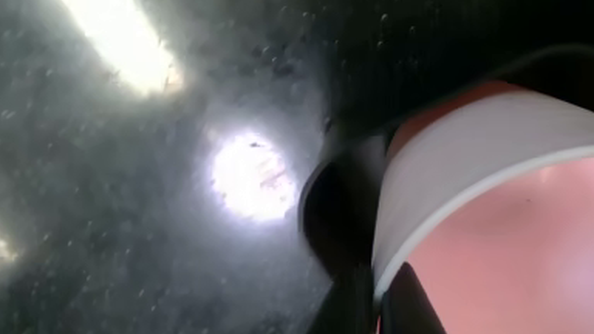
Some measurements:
| distance camera to the surface at (x=320, y=44) (millimetres) | 149 |
| Euclidean distance the surface at (x=197, y=214) to the surface at (x=116, y=78) (millimetres) | 51 |
| depth of the surface at (x=116, y=78) (millimetres) | 155 |
| sensor-to-surface at (x=557, y=197) distance (millimetres) | 148 |
